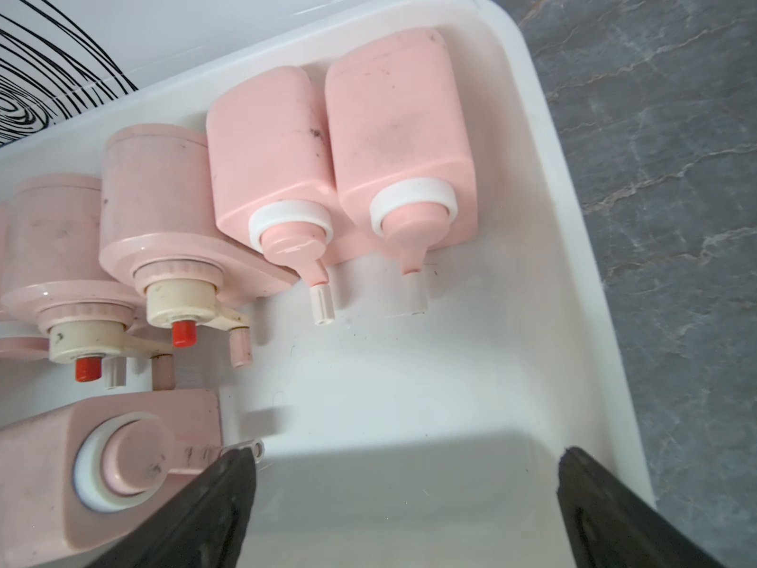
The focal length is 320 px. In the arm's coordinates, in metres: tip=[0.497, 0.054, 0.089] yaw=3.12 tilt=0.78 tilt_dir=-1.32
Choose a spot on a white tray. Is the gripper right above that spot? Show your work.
White tray: at (422, 417)
Going straight down, the gripper lands at: (443, 430)
Offset right in the picture ≈ -0.010 m
Offset up in the picture ≈ 0.006 m
Picture right, in the arm's axes = (cos(yaw), sin(yaw)) = (cos(3.12), sin(3.12)) = (-1.000, 0.022)
Picture up, in the arm's axes = (-sin(yaw), cos(yaw)) = (-0.022, -1.000)
Move = offset right × picture right + offset up × picture up = -0.010 × (-1.000, 0.022) + 0.006 × (-0.022, -1.000) = (0.010, -0.006) m
New position = tip + move = (0.497, 0.054) + (0.010, -0.006) = (0.507, 0.048) m
Length of the move = √(0.010² + (-0.006)²) = 0.012 m
Lined up (within 0.02 m)? 0.012 < 0.02, so yes
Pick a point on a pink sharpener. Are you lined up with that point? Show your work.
Pink sharpener: at (403, 164)
Going straight down, the gripper lands at: (443, 430)
Offset right in the picture ≈ 0.000 m
Offset up in the picture ≈ 0.092 m
Picture right, in the arm's axes = (cos(yaw), sin(yaw)) = (cos(3.12), sin(3.12)) = (-1.000, 0.022)
Picture up, in the arm's axes = (-sin(yaw), cos(yaw)) = (-0.022, -1.000)
Move = offset right × picture right + offset up × picture up = 0.000 × (-1.000, 0.022) + 0.092 × (-0.022, -1.000) = (-0.002, -0.092) m
New position = tip + move = (0.497, 0.054) + (-0.002, -0.092) = (0.495, -0.038) m
Length of the move = √((-0.002)² + (-0.092)²) = 0.092 m
Lined up (within 0.02 m)? 0.092 ≥ 0.02, so no
